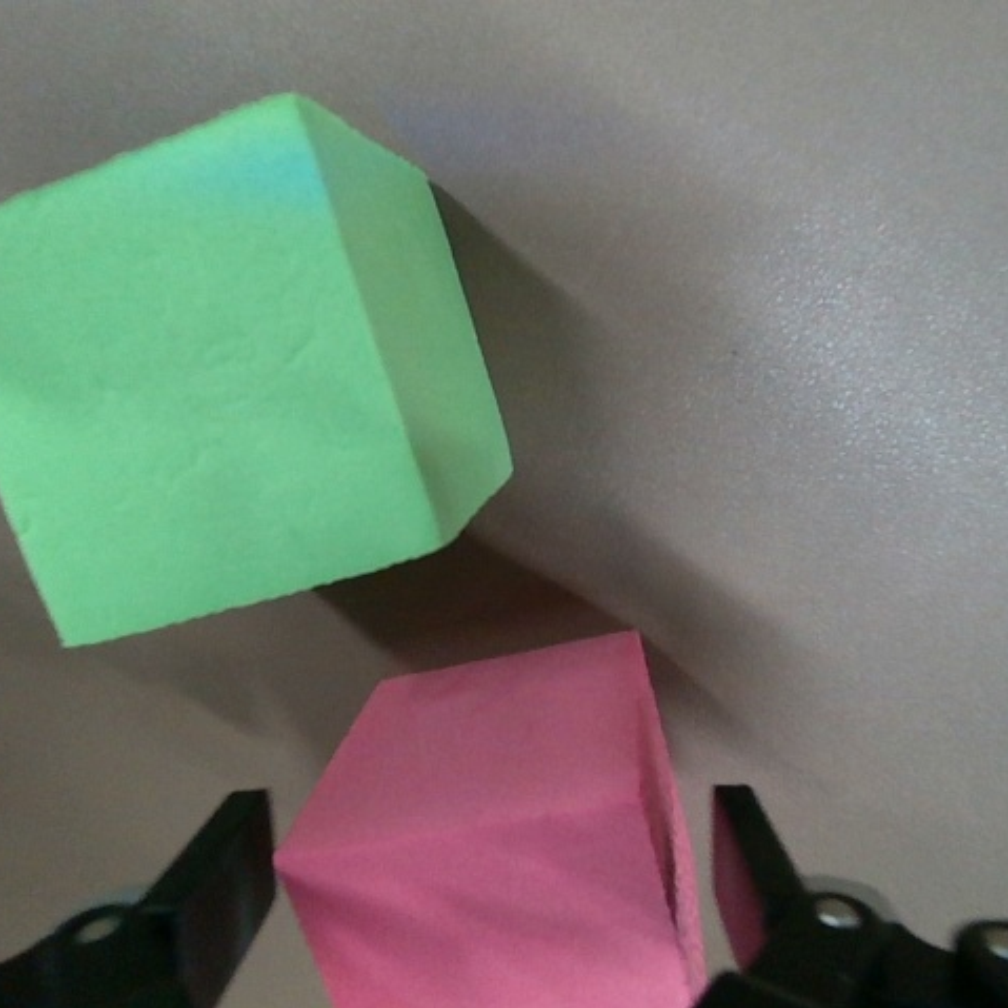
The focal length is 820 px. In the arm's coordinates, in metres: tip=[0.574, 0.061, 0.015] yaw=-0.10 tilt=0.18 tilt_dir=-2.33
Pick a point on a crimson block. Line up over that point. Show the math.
Crimson block: at (504, 832)
Spot straight below the gripper: (494, 804)
Offset right in the image ≈ 0.009 m
Offset up in the image ≈ 0.027 m (as if seen from straight overhead; perspective puts the point's pixel below the landing spot)
Image right, in the arm's axes = (cos(yaw), sin(yaw)) = (cos(-0.10), sin(-0.10)) = (0.995, -0.100)
Image up, in the arm's axes = (-sin(yaw), cos(yaw)) = (0.100, 0.995)
Move = offset right × image right + offset up × image up = 0.009 × (0.995, -0.100) + 0.027 × (0.100, 0.995) = (0.012, 0.026) m
Goal = tip + move = (0.574, 0.061) + (0.012, 0.026) = (0.586, 0.087) m
Distance to move = √(0.012² + 0.026²) = 0.029 m
Lined up before the move (within 0.02 m)? 0.029 ≥ 0.02, so no
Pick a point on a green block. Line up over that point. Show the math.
Green block: at (188, 358)
Spot straight below the gripper: (494, 804)
Offset right in the image ≈ -0.029 m
Offset up in the image ≈ 0.093 m
Image right, in the arm's axes = (cos(yaw), sin(yaw)) = (cos(-0.10), sin(-0.10)) = (0.995, -0.100)
Image up, in the arm's axes = (-sin(yaw), cos(yaw)) = (0.100, 0.995)
Move = offset right × image right + offset up × image up = -0.029 × (0.995, -0.100) + 0.093 × (0.100, 0.995) = (-0.020, 0.095) m
Goal = tip + move = (0.574, 0.061) + (-0.020, 0.095) = (0.554, 0.156) m
Distance to move = √((-0.020)² + 0.095²) = 0.097 m
Lined up before the move (within 0.02 m)? 0.097 ≥ 0.02, so no
